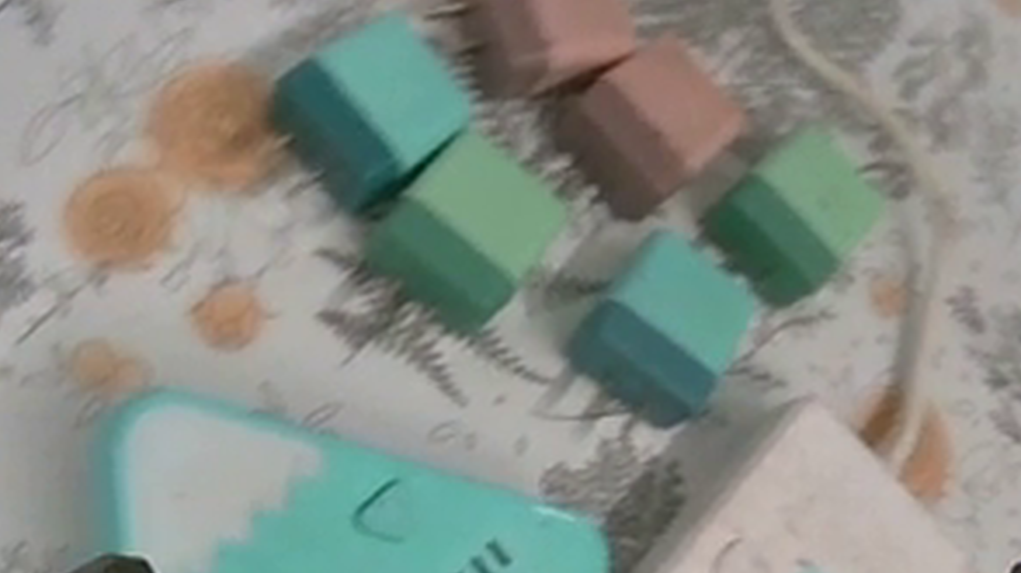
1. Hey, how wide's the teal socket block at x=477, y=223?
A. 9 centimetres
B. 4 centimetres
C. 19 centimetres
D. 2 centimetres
B.
